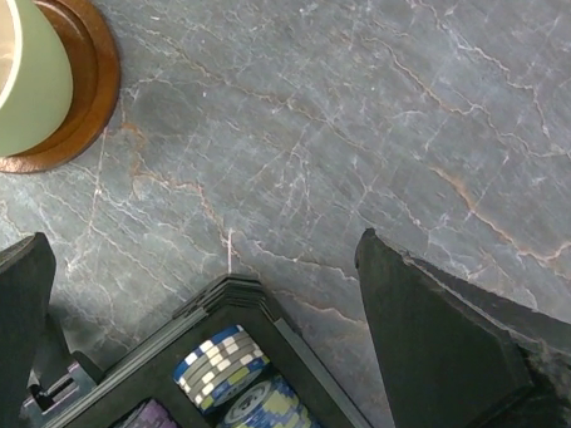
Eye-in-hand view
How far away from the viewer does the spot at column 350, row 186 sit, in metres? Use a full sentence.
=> Relative to the camera, the spot at column 350, row 186 sits at a depth of 0.306 metres.
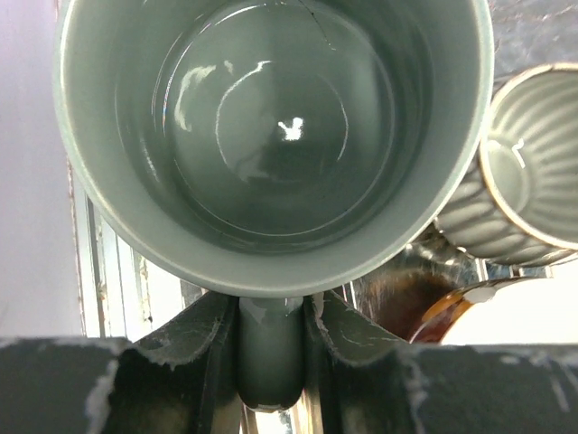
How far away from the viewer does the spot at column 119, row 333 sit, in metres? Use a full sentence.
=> Relative to the camera, the spot at column 119, row 333 sits at a depth of 0.264 metres.
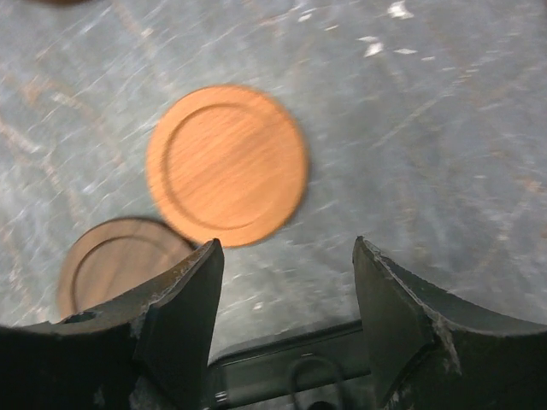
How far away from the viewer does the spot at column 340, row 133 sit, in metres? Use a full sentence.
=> Relative to the camera, the spot at column 340, row 133 sits at a depth of 0.205 metres.
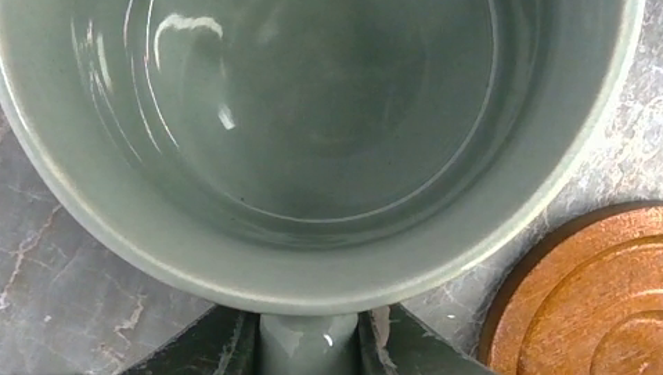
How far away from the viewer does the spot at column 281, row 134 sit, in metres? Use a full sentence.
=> Relative to the camera, the spot at column 281, row 134 sits at a depth of 0.152 metres.
